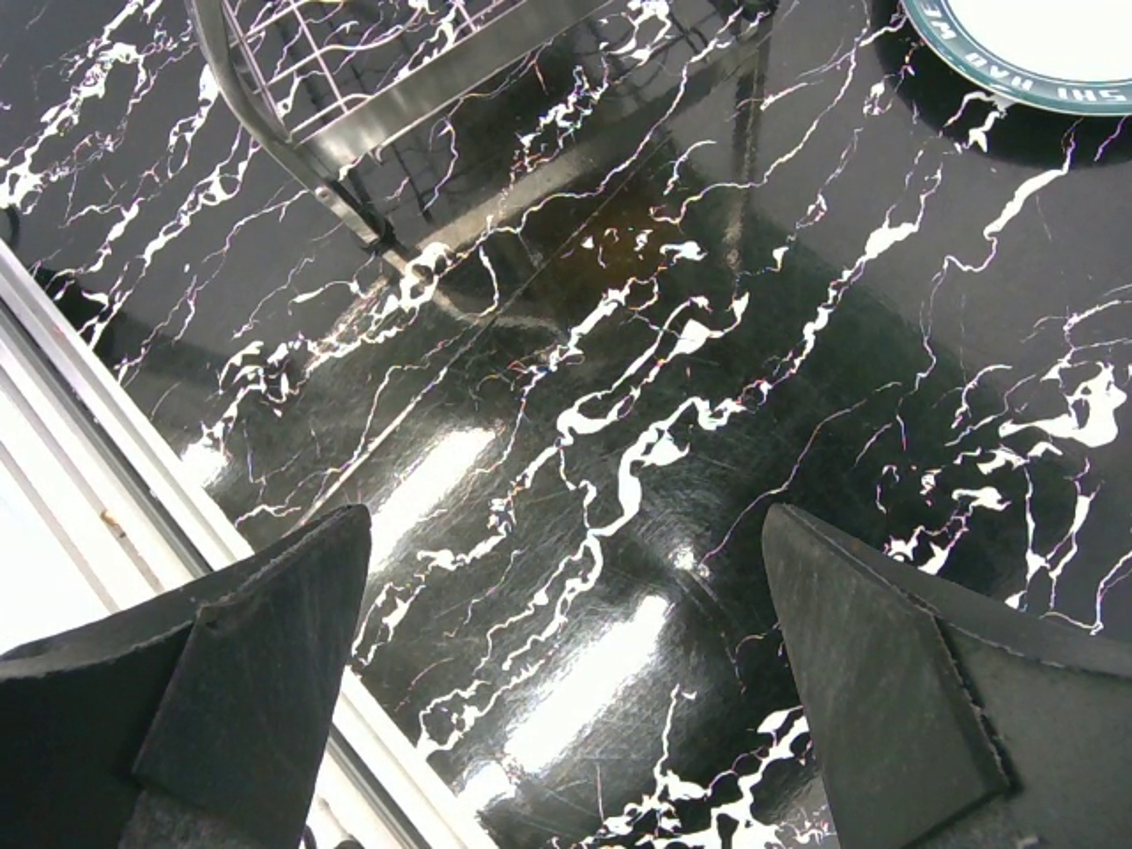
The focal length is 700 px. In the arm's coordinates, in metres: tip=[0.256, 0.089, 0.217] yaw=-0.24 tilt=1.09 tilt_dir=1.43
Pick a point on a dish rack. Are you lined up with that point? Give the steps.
Dish rack: at (328, 80)
Going straight down, the gripper lands at: (644, 553)
Error right in the picture ≈ -0.193 m
Error up in the picture ≈ 0.299 m
Picture right, in the arm's axes = (cos(yaw), sin(yaw)) = (cos(-0.24), sin(-0.24)) = (0.971, -0.238)
Picture up, in the arm's axes = (-sin(yaw), cos(yaw)) = (0.238, 0.971)
Move = error right × picture right + error up × picture up = -0.193 × (0.971, -0.238) + 0.299 × (0.238, 0.971) = (-0.116, 0.336) m
Goal = tip + move = (0.256, 0.089) + (-0.116, 0.336) = (0.140, 0.425) m
Distance to move = √((-0.116)² + 0.336²) = 0.355 m
Lined up (within 0.02 m)? 0.355 ≥ 0.02, so no
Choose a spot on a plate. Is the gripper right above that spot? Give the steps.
Plate: at (1051, 53)
Going straight down, the gripper lands at: (644, 553)
Error right in the picture ≈ 0.212 m
Error up in the picture ≈ 0.243 m
Picture right, in the arm's axes = (cos(yaw), sin(yaw)) = (cos(-0.24), sin(-0.24)) = (0.971, -0.238)
Picture up, in the arm's axes = (-sin(yaw), cos(yaw)) = (0.238, 0.971)
Move = error right × picture right + error up × picture up = 0.212 × (0.971, -0.238) + 0.243 × (0.238, 0.971) = (0.264, 0.185) m
Goal = tip + move = (0.256, 0.089) + (0.264, 0.185) = (0.520, 0.274) m
Distance to move = √(0.264² + 0.185²) = 0.322 m
Lined up (within 0.02 m)? 0.322 ≥ 0.02, so no
